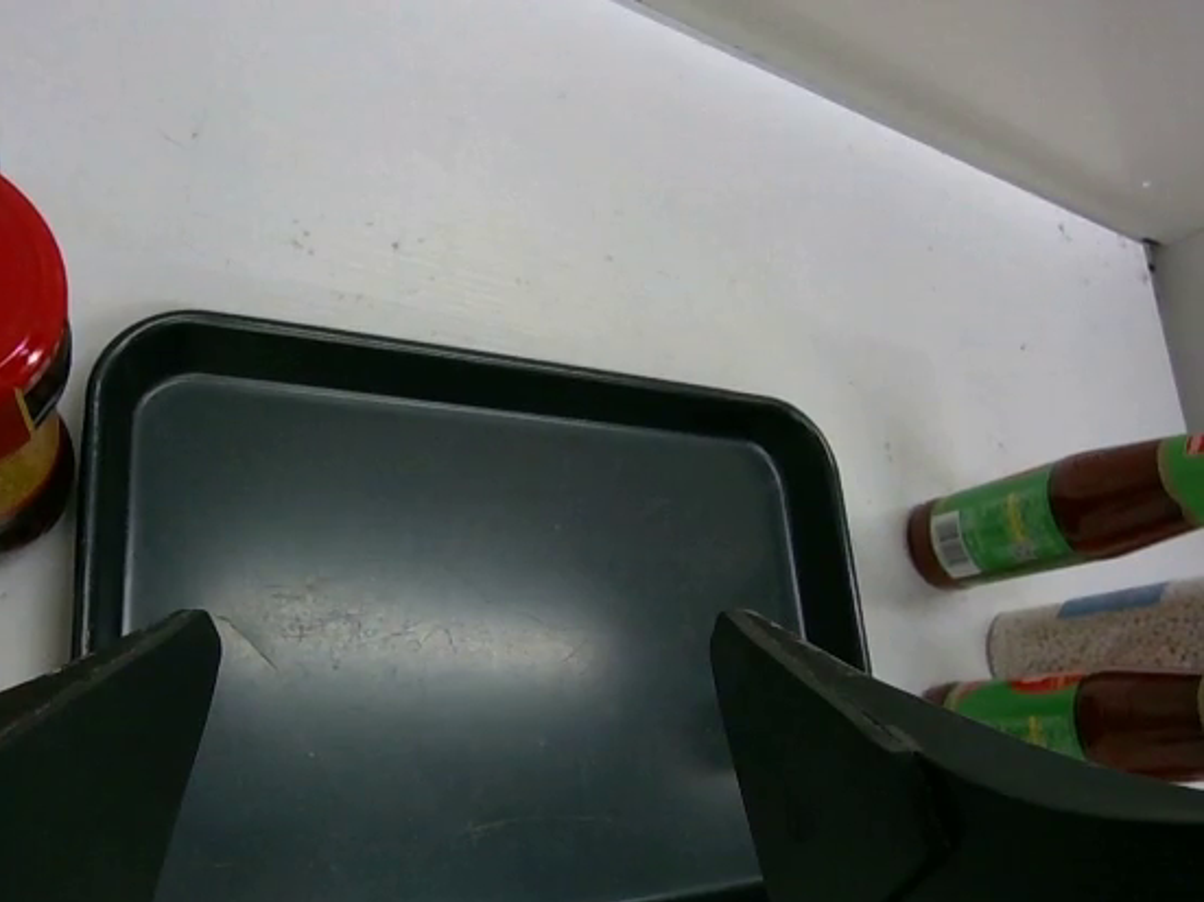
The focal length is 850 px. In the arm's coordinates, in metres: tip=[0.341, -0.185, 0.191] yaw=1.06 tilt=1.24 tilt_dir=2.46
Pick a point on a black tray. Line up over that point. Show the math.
Black tray: pixel (468, 558)
Where the gripper would land: (253, 725)
Offset right in the image ≈ 0.081 m
Offset up in the image ≈ 0.071 m
Image right, in the arm's axes = (cos(yaw), sin(yaw)) = (cos(1.06), sin(1.06)) = (0.489, 0.872)
Image up, in the arm's axes = (-sin(yaw), cos(yaw)) = (-0.872, 0.489)
Move = offset right × image right + offset up × image up = 0.081 × (0.489, 0.872) + 0.071 × (-0.872, 0.489) = (-0.022, 0.105) m
Goal = tip + move = (0.341, -0.185) + (-0.022, 0.105) = (0.319, -0.080) m
Length of the move = √((-0.022)² + 0.105²) = 0.107 m
Lined up before the move (within 0.02 m)? 0.107 ≥ 0.02, so no
